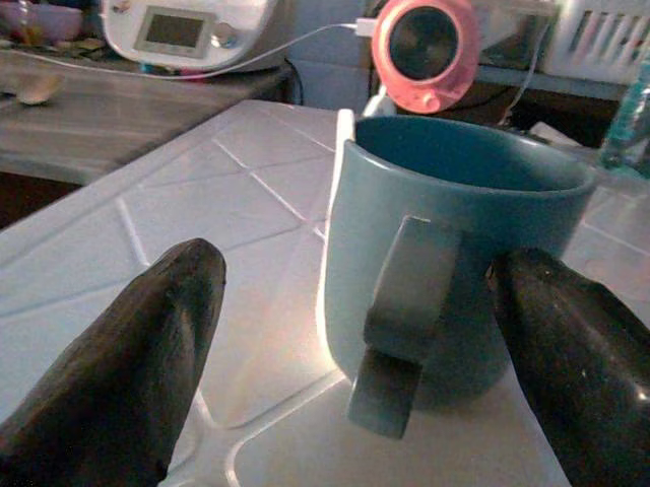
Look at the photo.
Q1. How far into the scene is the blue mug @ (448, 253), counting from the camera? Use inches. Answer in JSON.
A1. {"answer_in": 3.5}

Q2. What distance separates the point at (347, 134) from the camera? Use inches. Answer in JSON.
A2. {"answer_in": 5.6}

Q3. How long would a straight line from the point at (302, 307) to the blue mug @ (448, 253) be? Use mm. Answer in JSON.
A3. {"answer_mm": 128}

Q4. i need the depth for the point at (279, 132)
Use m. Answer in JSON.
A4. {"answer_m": 0.487}

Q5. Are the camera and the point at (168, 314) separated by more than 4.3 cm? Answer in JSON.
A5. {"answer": true}

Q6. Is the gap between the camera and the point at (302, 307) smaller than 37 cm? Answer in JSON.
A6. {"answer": true}

